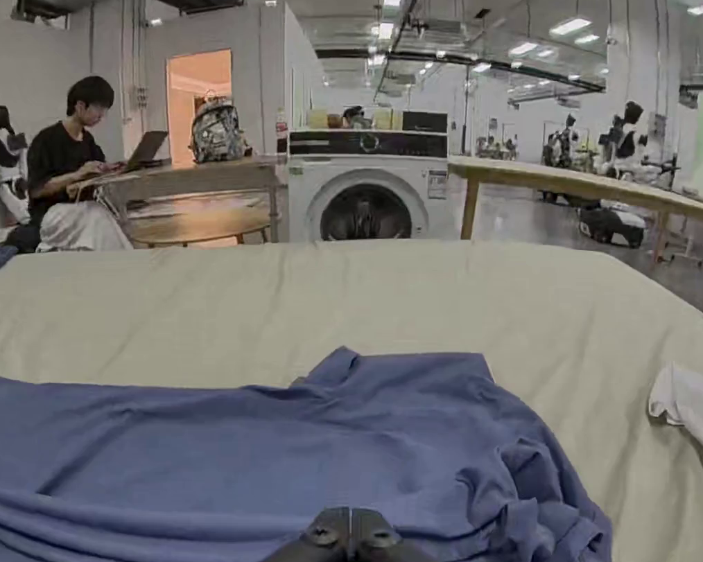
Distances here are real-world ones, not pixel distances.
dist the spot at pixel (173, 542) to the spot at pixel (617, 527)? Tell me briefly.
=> Estimated: 13.4 in.
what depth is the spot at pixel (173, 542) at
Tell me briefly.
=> 8.7 in from the camera.
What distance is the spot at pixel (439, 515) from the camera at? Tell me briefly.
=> It's roughly 8.7 in from the lens.
